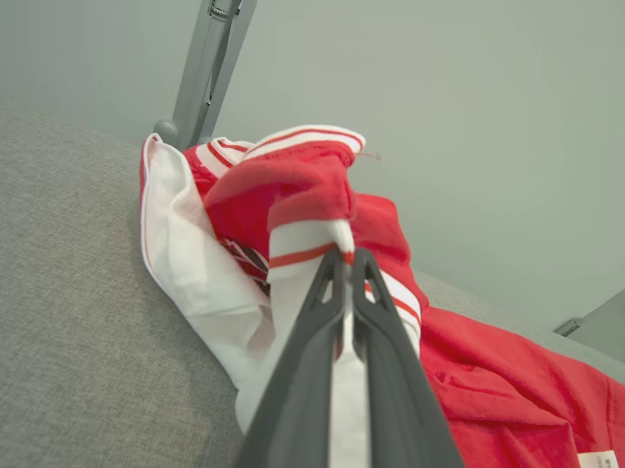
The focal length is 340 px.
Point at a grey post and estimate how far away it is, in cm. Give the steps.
Pixel: (206, 69)
Endpoints: (186, 63), (229, 79)
Apparent size = √((229 - 186)² + (79 - 63)²) = 46 px
Actual size ≈ 6.3 cm
Depth = focal length · actual size / apparent size = 340 · 6.3 / 46 = 46.6 cm
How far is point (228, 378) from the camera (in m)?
0.165
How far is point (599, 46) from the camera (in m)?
0.463
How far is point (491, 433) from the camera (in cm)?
19.8
